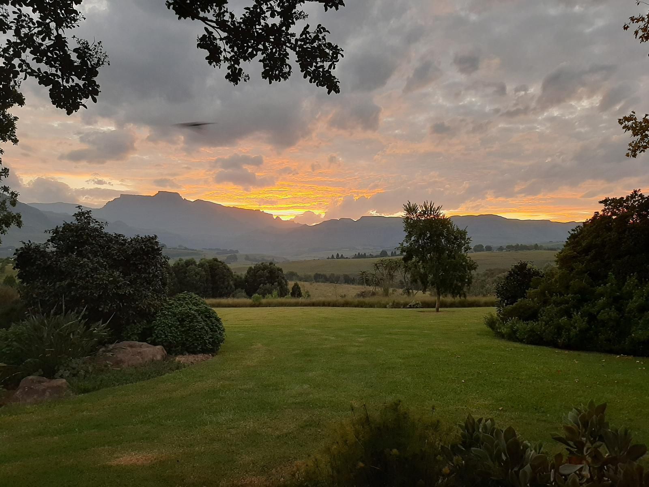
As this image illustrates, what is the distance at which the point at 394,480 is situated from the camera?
2.76 metres

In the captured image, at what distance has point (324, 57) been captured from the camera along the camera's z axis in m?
5.02

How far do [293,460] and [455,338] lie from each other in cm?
981

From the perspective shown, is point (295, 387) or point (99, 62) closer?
point (99, 62)

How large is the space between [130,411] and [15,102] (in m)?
7.34

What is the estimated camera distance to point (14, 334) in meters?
8.86

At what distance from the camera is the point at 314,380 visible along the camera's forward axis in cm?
806

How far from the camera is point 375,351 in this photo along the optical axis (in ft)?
36.4

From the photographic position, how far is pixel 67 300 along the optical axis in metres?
10.6

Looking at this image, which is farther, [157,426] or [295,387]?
[295,387]

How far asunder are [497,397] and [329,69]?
595 cm

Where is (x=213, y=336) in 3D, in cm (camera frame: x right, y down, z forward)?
(-309, 259, 1133)

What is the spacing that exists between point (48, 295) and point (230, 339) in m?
5.49

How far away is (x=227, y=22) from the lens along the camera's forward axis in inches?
197

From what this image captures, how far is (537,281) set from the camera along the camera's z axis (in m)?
14.1

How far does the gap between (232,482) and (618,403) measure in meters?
6.24

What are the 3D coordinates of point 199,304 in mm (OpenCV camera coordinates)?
(-3766, 1849, 12180)

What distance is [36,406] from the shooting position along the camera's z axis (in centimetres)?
691

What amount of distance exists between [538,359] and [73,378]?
10.4m

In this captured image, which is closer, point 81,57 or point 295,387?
point 81,57

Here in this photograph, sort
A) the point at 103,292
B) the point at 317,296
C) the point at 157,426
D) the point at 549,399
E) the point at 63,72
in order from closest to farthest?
1. the point at 63,72
2. the point at 157,426
3. the point at 549,399
4. the point at 103,292
5. the point at 317,296

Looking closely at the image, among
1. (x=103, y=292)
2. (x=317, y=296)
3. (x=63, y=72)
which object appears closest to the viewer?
(x=63, y=72)

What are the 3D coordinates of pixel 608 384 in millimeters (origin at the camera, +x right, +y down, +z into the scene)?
(5403, 2680, 7695)
